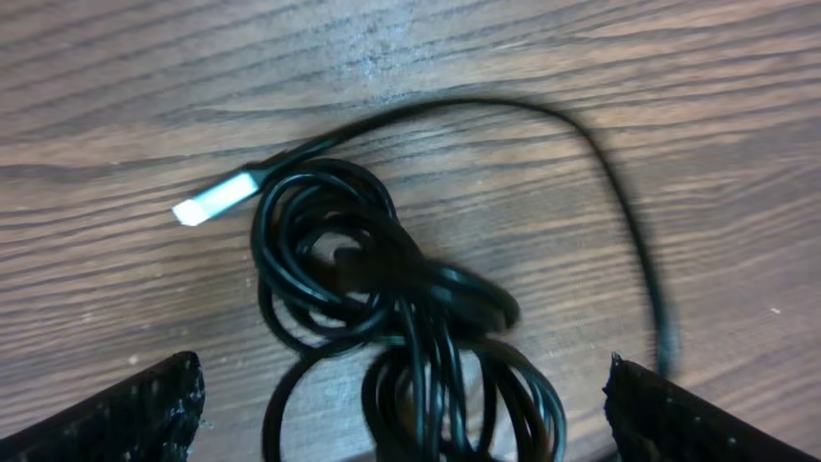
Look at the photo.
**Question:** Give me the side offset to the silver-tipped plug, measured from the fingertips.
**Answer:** 3.1 inches left

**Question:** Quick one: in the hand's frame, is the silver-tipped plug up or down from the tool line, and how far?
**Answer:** 0.5 inches up

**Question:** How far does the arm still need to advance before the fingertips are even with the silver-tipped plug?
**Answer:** 2.7 inches

